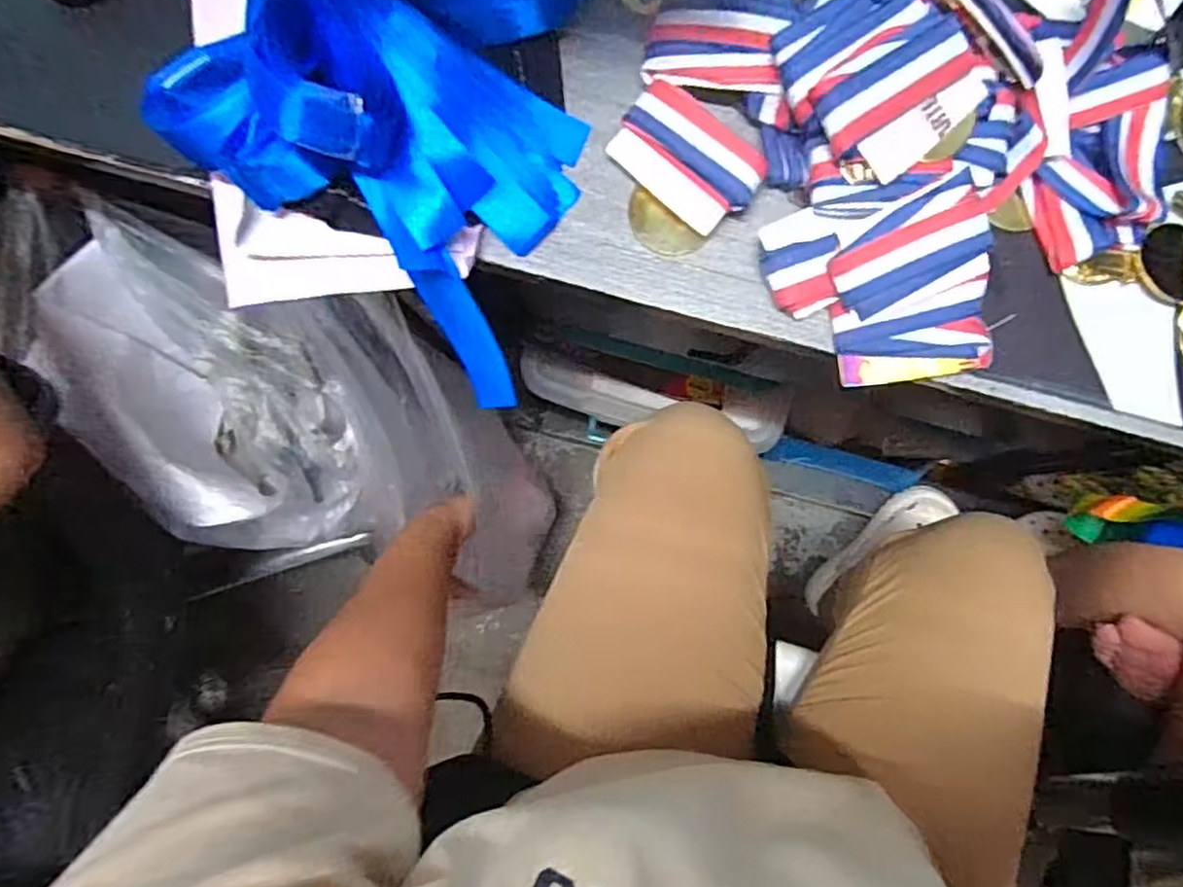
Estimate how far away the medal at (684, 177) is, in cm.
35.8
